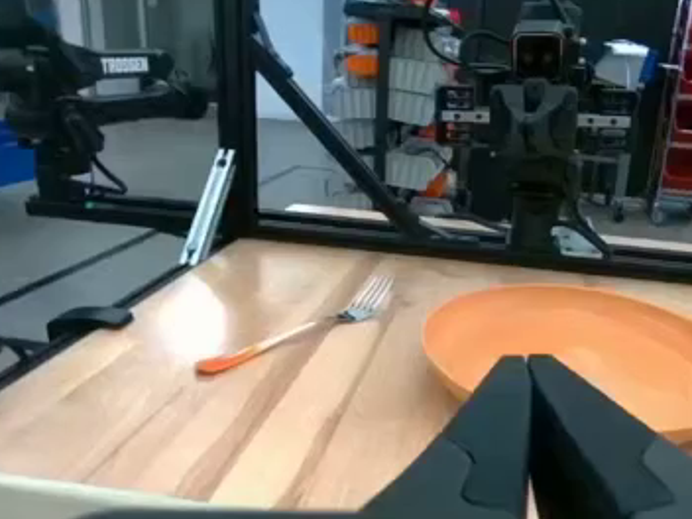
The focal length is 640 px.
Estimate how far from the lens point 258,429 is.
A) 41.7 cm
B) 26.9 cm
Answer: A) 41.7 cm
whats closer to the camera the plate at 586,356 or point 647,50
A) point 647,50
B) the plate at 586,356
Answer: B) the plate at 586,356
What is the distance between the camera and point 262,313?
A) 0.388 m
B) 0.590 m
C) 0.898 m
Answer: B) 0.590 m
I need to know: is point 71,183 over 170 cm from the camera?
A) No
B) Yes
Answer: A) No
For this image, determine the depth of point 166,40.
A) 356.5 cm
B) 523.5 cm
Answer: B) 523.5 cm
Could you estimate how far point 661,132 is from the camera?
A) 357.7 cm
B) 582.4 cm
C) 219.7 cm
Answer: A) 357.7 cm
